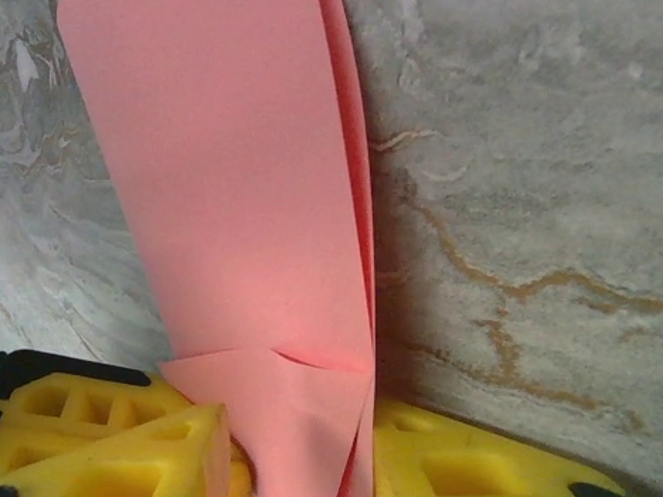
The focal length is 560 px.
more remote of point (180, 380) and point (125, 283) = point (125, 283)
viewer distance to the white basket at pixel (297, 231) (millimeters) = White basket not found.
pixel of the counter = (540, 89)
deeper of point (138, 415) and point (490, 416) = point (138, 415)
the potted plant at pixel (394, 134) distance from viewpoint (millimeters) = Potted plant not found.
